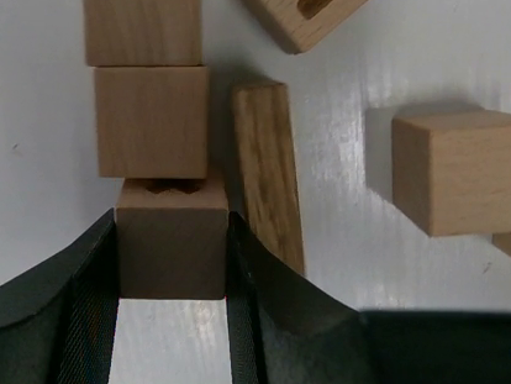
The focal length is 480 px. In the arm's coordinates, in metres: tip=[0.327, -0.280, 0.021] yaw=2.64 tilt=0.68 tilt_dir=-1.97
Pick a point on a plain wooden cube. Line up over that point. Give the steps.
Plain wooden cube: pixel (468, 168)
Going straight down, the gripper lands at: (174, 222)
Offset right in the picture ≈ 0.079 m
Offset up in the picture ≈ 0.022 m
Picture right, in the arm's axes = (cos(yaw), sin(yaw)) = (cos(2.64), sin(2.64)) = (-0.877, 0.481)
Picture up, in the arm's axes = (-sin(yaw), cos(yaw)) = (-0.481, -0.877)
Move = offset right × picture right + offset up × picture up = 0.079 × (-0.877, 0.481) + 0.022 × (-0.481, -0.877) = (-0.080, 0.019) m
Goal = tip + move = (0.327, -0.280) + (-0.080, 0.019) = (0.247, -0.261) m
Distance to move = √((-0.080)² + 0.019²) = 0.082 m
Lined up before the move (within 0.02 m)? 0.082 ≥ 0.02, so no
